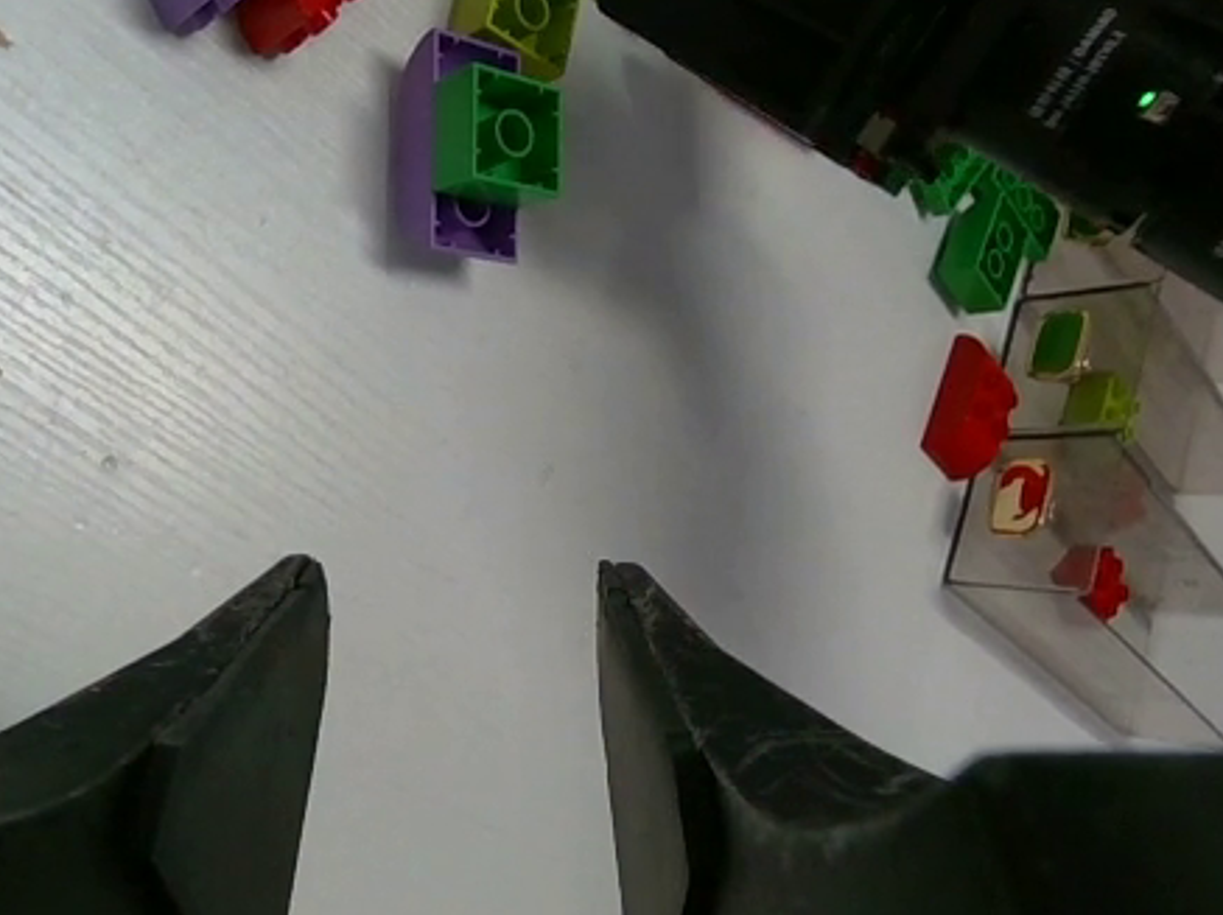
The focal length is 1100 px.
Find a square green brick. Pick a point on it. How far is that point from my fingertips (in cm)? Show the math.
Where the fingertips would meet: pixel (460, 584), depth ≈ 14.9 cm
Square green brick: pixel (499, 121), depth ≈ 30.0 cm
Forward = object depth - fingertip depth = 30.0 - 14.9 = 15.1 cm
Right of the fingertips ≈ 0.5 cm
Down from the fingertips ≈ -10.9 cm
Total distance = sqrt(forward^2 + right^2 + down^2) = sqrt(15.1^2 + 0.5^2 + (-10.9)^2) = 18.6 cm
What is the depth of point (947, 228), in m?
0.516
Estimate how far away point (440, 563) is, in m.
0.336
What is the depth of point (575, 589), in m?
0.369
